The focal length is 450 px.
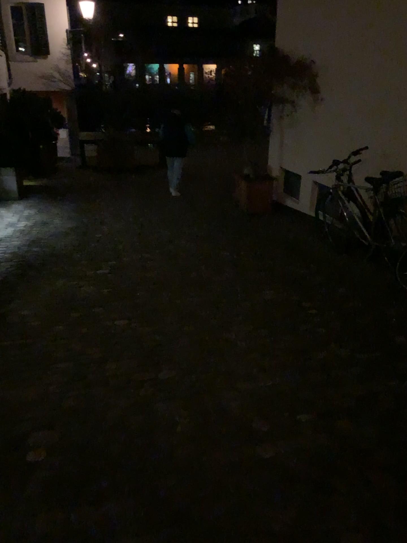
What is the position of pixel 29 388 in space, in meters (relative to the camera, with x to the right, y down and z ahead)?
(-0.92, 0.65, 2.40)

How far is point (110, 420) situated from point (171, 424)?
30cm

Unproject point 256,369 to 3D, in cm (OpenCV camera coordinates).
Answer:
(32, 61, 265)

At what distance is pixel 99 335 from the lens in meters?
3.02

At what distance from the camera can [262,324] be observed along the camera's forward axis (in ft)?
10.6

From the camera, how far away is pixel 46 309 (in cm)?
342

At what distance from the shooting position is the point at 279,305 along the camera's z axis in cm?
360

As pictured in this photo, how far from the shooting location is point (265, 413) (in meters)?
2.23

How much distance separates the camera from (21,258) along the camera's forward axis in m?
4.65

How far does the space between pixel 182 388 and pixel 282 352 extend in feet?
2.46

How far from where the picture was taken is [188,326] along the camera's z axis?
3.17 metres

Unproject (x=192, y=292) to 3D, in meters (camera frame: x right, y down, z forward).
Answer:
(-0.08, 0.23, 3.82)

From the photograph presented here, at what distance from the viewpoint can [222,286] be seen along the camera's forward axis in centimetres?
400

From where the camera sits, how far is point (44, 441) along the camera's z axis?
200cm

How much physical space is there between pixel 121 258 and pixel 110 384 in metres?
2.41
